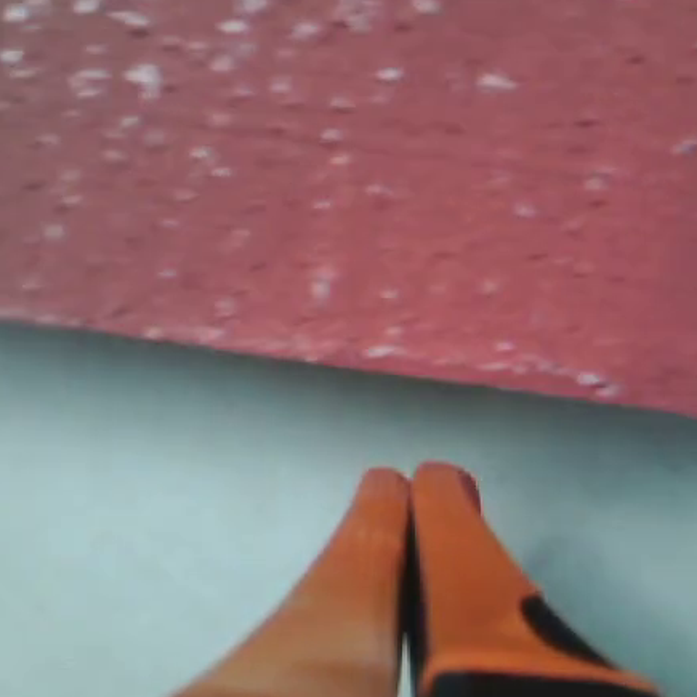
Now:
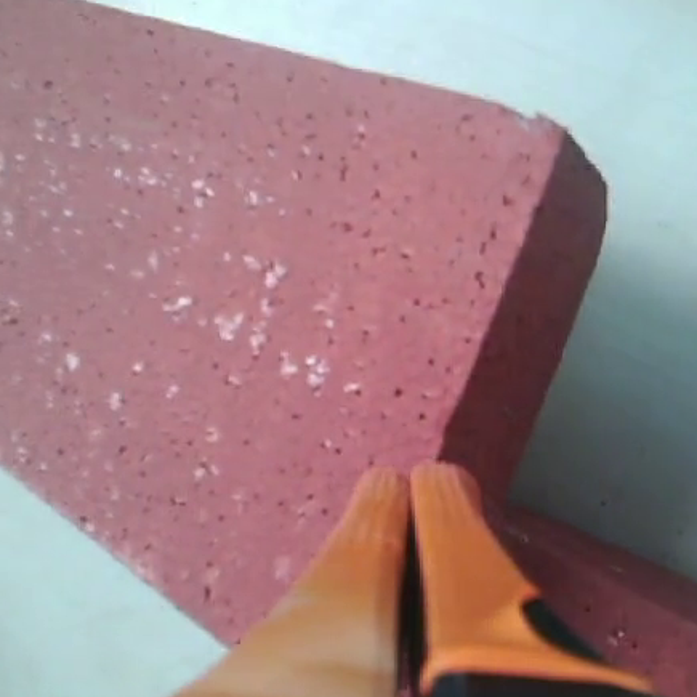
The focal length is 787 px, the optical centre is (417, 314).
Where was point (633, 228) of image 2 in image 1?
out of view
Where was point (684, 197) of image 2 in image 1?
out of view
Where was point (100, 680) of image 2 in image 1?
out of view
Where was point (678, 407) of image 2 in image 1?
out of view
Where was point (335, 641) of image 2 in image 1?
on the gripper
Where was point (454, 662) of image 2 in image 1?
on the gripper
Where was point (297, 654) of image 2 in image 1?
on the gripper
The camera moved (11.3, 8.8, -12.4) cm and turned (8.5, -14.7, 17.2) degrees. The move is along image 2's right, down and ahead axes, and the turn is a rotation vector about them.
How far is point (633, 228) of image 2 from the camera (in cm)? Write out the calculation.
In image 1: out of view, so can't triangulate
Depth by eye ≈ 23.1 cm
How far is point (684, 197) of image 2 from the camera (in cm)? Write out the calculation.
In image 1: out of view, so can't triangulate
Depth by eye ≈ 22.7 cm
